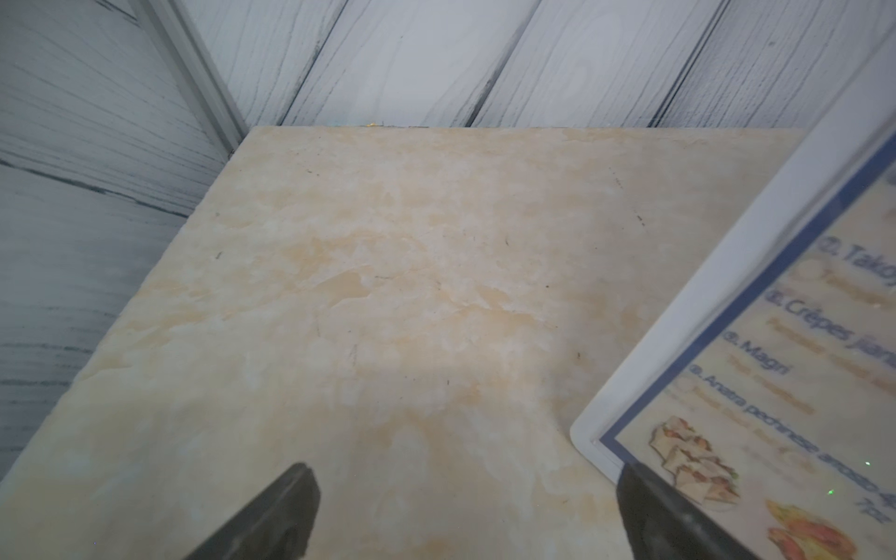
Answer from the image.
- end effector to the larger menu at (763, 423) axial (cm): 1.2
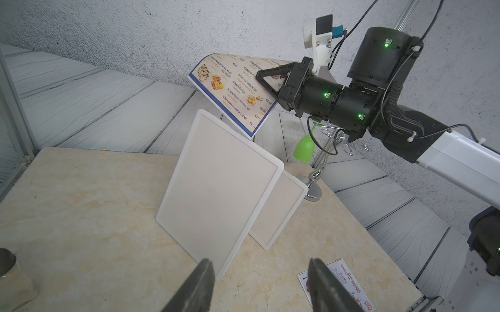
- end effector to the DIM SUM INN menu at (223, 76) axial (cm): 31.6
